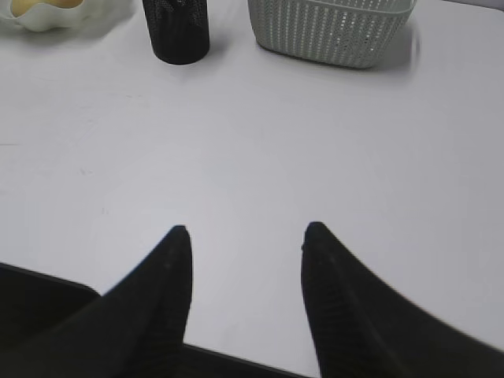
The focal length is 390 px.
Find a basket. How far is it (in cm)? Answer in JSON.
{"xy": [349, 33], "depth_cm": 44.7}
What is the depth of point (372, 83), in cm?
47.8
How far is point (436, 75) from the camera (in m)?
0.491
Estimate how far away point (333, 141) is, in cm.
42.3
